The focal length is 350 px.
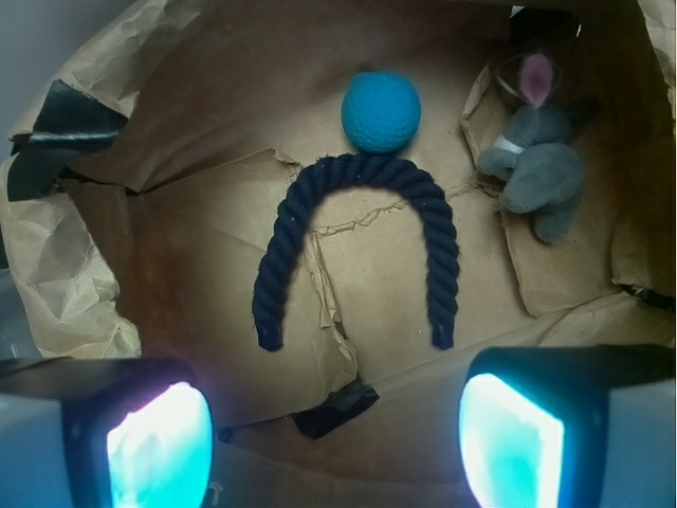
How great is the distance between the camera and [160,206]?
0.675 feet

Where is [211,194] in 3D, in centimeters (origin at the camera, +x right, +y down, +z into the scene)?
(-6.5, -3.8, 20.4)

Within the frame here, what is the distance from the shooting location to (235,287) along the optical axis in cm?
20.6

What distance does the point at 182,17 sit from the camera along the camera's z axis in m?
0.105

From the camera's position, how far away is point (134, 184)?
0.186m

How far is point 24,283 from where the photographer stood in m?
0.101

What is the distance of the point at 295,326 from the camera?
204mm

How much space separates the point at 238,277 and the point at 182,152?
0.257 ft

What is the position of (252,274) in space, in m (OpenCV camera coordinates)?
(-0.041, 0.009, 0.205)

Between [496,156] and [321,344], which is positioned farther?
[321,344]

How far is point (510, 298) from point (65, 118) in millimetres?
218

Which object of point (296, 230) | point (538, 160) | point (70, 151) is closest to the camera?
point (70, 151)

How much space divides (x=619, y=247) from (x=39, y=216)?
256 mm

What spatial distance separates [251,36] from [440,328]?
17.6 cm

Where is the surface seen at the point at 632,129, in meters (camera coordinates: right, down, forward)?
(0.146, -0.061, 0.149)

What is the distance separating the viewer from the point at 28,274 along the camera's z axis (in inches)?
3.96

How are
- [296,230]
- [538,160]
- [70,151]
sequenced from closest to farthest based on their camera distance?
[70,151] < [538,160] < [296,230]

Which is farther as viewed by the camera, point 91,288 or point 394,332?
point 394,332

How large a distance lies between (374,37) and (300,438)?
231 millimetres

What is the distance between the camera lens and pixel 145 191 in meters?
0.202

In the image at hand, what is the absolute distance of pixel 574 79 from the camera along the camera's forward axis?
6.72 inches

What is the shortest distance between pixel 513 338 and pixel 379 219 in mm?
102
